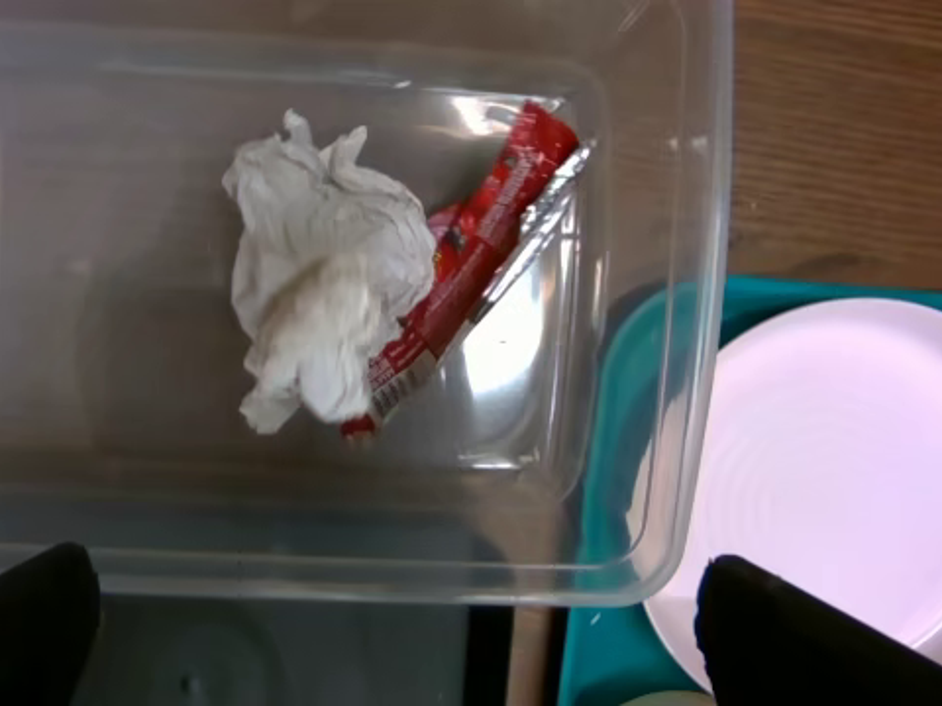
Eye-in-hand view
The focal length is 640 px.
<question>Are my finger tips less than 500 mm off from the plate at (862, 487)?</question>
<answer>Yes.</answer>
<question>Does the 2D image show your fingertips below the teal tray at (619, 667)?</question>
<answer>No.</answer>
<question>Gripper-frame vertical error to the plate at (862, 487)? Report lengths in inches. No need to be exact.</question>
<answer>Down: 4 in.</answer>
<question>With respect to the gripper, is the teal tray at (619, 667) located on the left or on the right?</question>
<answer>Right.</answer>
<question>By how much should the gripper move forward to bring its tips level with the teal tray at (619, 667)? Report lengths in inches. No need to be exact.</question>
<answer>5 in.</answer>
